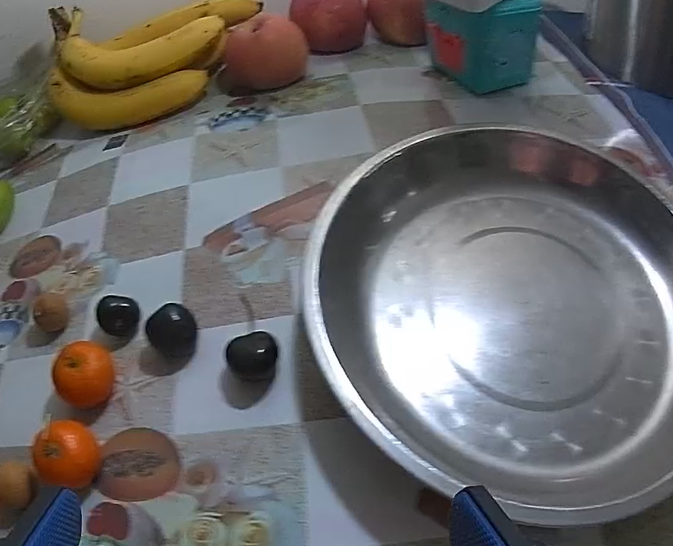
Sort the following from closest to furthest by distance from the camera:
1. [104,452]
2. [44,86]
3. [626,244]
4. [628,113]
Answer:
[104,452] → [626,244] → [628,113] → [44,86]

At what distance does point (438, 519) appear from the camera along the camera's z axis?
0.18 metres

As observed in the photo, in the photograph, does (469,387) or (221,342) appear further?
(221,342)

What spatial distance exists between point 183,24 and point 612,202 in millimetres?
387

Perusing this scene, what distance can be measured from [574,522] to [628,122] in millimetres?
332

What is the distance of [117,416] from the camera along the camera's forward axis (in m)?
0.23

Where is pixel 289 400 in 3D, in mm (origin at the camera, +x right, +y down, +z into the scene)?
(-22, 62, 225)

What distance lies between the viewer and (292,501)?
19.4 cm

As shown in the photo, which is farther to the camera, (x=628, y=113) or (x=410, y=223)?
(x=628, y=113)

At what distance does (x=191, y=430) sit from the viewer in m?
0.22

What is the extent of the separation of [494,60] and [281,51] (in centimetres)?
17.0

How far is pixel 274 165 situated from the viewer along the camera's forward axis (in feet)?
1.09

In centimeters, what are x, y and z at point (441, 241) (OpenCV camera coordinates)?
(6.1, -2.0, 27.5)

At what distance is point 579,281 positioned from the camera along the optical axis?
0.25 m

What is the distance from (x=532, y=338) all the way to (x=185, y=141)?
0.959 feet

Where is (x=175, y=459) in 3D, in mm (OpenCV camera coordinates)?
(-78, 91, 211)

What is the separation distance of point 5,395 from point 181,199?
0.592ft

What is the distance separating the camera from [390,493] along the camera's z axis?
0.19 meters

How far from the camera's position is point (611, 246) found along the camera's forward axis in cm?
26.2

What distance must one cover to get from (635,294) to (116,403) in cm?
30.3

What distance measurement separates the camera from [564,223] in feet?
0.90

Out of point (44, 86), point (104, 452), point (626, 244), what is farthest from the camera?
point (44, 86)

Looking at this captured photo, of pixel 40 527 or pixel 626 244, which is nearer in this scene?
pixel 40 527
